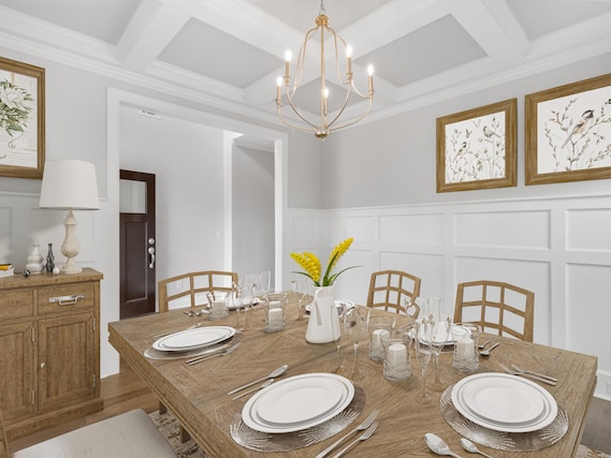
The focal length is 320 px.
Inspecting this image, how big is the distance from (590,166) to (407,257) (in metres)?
1.66

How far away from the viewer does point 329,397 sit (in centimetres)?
87

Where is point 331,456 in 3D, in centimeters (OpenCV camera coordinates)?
(5, 47, 66)

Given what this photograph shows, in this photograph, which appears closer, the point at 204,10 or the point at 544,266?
the point at 204,10

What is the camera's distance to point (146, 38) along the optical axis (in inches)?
90.1

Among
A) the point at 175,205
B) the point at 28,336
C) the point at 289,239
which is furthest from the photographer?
the point at 175,205

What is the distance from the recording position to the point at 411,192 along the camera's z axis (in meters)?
3.36

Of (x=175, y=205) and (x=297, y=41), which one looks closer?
(x=297, y=41)

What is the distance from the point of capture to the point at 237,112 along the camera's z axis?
3.49m

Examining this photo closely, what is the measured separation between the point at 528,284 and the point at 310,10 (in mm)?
2613

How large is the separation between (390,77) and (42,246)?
10.5 ft

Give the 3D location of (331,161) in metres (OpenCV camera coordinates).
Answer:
(0.34, -0.88, 4.21)

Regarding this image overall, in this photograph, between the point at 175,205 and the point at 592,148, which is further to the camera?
the point at 175,205

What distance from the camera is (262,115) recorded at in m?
3.67

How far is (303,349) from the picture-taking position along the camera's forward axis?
124 cm

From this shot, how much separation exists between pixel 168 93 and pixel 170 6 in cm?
116

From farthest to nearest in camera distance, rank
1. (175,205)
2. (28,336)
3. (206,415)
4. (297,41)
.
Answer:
(175,205)
(297,41)
(28,336)
(206,415)

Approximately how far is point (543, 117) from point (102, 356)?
3983 millimetres

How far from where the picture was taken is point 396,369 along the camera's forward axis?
3.26 ft

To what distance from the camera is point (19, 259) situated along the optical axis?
236 cm

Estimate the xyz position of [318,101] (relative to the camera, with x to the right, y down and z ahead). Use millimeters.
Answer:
(150, -1430, 3630)

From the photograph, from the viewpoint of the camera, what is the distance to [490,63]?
104 inches

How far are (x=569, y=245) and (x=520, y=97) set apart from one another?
1257mm
